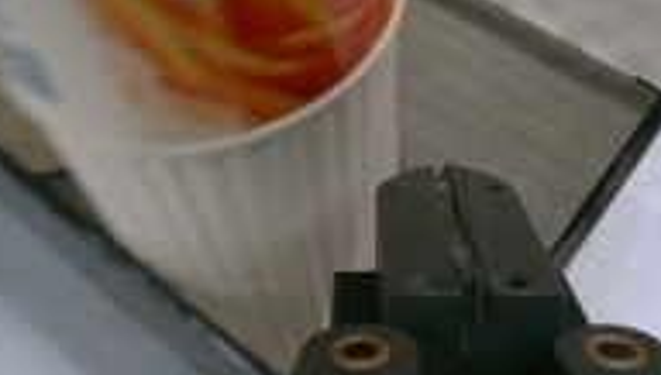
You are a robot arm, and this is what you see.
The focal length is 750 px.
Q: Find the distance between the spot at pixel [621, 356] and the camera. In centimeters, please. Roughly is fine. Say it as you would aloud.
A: seven centimetres
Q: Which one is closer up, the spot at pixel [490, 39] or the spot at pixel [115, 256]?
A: the spot at pixel [115, 256]
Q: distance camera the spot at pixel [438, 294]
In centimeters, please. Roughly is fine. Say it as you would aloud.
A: eight centimetres
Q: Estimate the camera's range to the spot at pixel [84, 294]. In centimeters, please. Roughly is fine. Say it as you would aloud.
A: twenty-one centimetres
